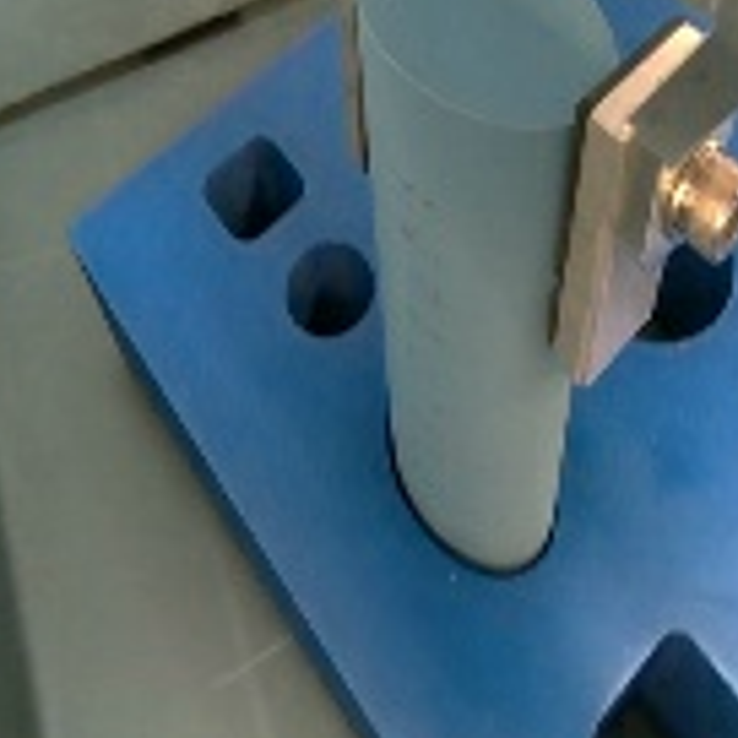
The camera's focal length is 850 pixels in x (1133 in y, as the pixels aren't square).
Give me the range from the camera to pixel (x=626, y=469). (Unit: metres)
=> 0.192 metres.
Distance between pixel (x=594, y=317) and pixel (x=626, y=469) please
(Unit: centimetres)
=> 7.7 centimetres.
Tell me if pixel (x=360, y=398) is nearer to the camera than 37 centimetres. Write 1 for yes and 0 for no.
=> 1
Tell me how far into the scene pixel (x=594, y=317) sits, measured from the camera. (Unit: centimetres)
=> 12.3 centimetres.
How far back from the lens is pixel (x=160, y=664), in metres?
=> 0.234 metres.
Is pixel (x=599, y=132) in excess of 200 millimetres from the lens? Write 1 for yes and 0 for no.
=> 0
